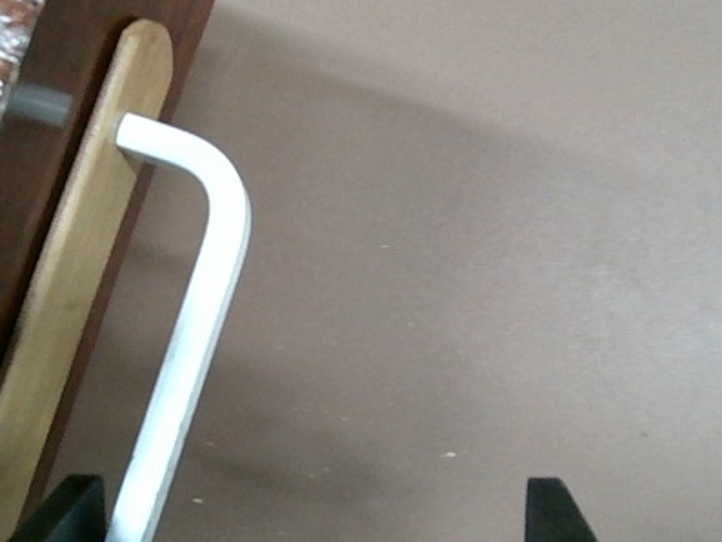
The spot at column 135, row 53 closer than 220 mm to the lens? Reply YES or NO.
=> YES
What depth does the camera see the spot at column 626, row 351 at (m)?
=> About 0.28 m
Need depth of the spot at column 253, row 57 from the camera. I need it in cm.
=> About 30 cm
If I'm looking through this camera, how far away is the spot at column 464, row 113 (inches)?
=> About 11 in
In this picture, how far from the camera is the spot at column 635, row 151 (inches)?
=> About 11 in
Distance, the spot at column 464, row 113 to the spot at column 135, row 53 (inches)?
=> About 7 in
